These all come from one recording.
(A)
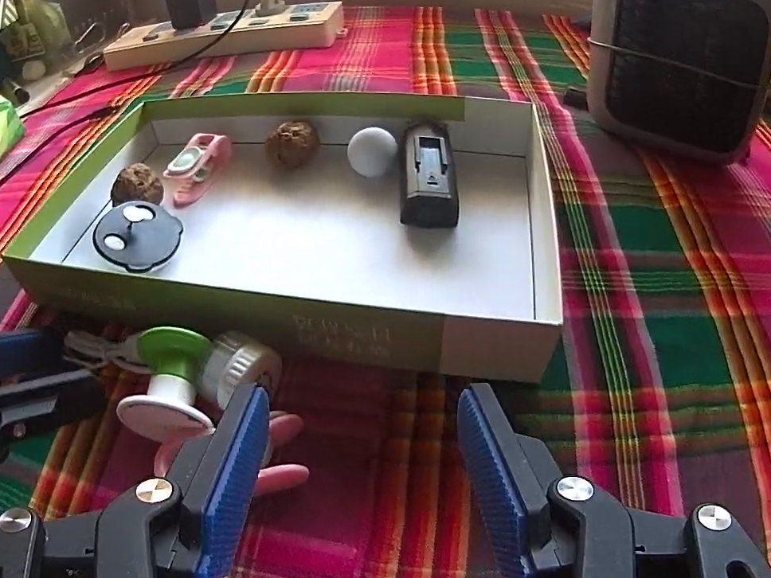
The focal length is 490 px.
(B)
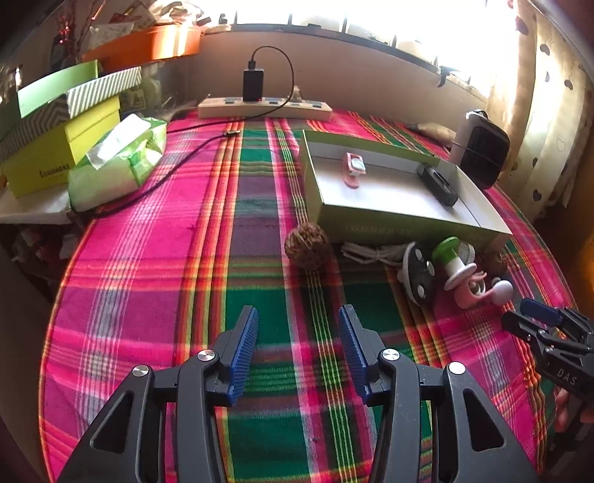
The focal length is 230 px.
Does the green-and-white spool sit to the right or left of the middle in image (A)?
left

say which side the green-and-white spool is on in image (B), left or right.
right

